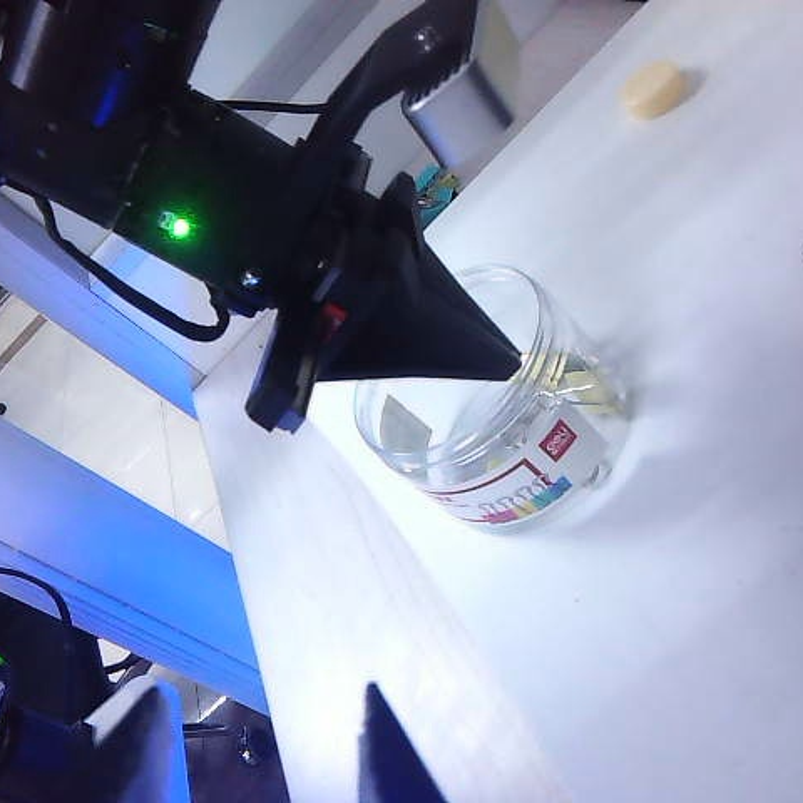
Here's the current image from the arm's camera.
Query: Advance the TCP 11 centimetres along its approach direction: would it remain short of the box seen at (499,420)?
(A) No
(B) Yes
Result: (B)
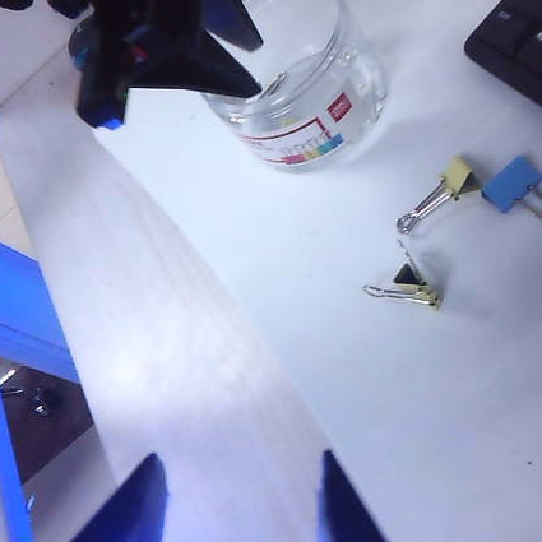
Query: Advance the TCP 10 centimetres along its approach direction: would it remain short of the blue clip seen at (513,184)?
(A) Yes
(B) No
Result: (A)
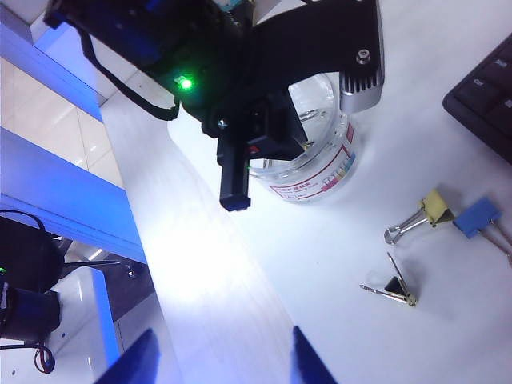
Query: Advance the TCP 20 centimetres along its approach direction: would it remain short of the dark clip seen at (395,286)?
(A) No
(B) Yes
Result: (A)
